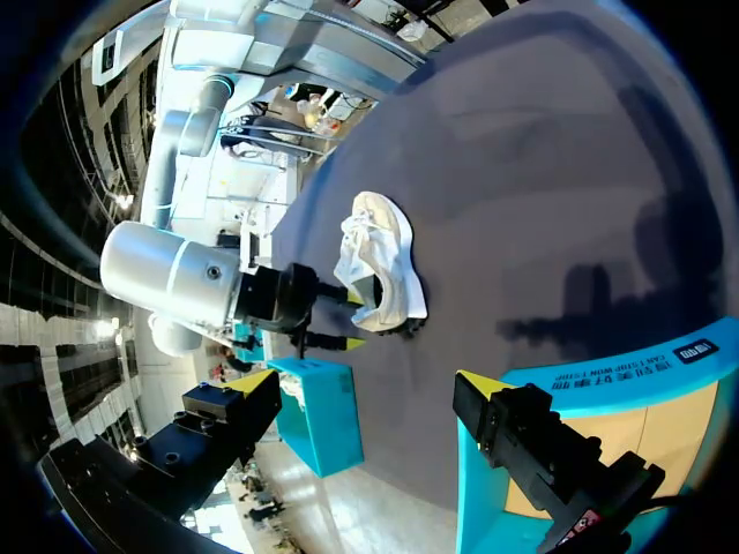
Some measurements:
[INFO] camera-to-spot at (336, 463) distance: 51 cm
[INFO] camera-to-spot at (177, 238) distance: 22 cm
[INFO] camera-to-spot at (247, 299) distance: 26 cm
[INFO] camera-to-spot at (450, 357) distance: 37 cm
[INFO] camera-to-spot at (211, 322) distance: 24 cm
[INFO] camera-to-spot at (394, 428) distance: 47 cm
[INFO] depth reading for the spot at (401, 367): 46 cm
